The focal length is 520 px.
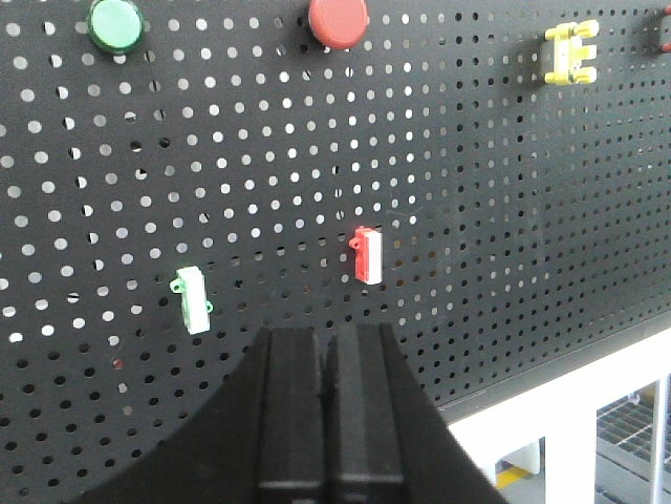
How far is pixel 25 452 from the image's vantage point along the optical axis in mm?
297

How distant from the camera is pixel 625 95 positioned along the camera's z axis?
1.551 feet

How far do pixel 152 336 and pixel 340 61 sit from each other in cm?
21.0

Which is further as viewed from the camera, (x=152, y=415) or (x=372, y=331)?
(x=152, y=415)

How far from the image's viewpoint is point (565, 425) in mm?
477

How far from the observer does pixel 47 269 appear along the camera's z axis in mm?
283

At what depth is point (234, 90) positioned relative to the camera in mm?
309

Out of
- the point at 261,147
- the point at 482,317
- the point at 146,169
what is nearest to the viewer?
the point at 146,169

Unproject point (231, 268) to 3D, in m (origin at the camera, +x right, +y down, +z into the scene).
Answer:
(-0.059, 0.025, 0.329)

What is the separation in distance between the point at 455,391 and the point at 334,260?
0.575ft

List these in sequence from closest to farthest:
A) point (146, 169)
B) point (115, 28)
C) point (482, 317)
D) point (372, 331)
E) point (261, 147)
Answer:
point (372, 331)
point (115, 28)
point (146, 169)
point (261, 147)
point (482, 317)

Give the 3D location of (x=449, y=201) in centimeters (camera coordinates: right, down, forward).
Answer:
(9.7, -2.2, 40.0)

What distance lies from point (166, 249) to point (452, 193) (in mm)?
218

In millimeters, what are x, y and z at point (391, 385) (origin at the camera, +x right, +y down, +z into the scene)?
(12, 27, 89)

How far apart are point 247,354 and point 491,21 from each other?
1.203ft

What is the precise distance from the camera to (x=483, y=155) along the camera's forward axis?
1.339 ft

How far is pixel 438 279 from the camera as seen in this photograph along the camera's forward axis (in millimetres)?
410

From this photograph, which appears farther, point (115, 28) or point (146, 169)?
point (146, 169)

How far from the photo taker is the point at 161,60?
28.8 cm

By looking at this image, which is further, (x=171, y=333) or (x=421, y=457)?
(x=171, y=333)

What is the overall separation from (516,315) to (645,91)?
0.803 ft

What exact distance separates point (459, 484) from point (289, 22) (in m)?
0.297

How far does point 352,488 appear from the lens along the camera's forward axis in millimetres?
69
